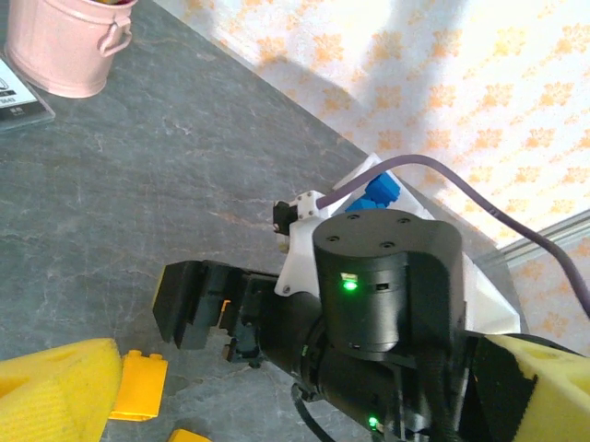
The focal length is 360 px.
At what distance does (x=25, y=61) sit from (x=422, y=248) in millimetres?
392

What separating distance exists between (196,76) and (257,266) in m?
0.293

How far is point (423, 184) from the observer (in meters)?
0.802

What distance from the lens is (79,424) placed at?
0.081m

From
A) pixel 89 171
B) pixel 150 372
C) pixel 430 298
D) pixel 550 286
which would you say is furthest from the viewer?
pixel 550 286

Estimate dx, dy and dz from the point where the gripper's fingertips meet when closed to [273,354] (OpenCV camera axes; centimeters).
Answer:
(-1.3, 5.4, 14.8)

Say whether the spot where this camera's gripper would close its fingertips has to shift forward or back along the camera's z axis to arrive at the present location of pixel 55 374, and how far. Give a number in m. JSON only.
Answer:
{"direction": "back", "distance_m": 0.019}

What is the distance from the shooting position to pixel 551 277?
84.2 centimetres

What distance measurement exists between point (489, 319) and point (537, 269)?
1.284 ft

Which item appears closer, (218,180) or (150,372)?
(150,372)

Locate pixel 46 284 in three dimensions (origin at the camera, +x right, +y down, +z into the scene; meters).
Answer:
(-0.191, 0.049, 0.281)

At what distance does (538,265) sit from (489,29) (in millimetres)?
596

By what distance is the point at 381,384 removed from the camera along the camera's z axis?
0.183 meters

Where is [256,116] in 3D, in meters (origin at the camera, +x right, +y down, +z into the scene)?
(-0.052, -0.161, 0.555)

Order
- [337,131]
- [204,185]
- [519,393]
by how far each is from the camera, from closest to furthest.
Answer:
[519,393] → [204,185] → [337,131]

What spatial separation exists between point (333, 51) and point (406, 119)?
7.63 inches

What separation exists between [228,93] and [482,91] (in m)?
0.443

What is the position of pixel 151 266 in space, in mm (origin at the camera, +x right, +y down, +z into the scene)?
(-130, 42, 339)

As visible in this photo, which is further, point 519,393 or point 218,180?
point 218,180

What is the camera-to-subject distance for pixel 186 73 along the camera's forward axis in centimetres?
50.6

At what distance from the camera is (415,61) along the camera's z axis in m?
0.603

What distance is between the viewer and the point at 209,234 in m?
0.397

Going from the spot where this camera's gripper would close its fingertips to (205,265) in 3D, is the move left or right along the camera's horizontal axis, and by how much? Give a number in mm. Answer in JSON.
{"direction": "left", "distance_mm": 58}

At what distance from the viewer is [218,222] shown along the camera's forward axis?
412 mm

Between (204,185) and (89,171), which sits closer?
(89,171)

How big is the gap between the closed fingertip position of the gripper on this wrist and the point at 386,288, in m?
0.077

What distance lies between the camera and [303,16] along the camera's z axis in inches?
22.24
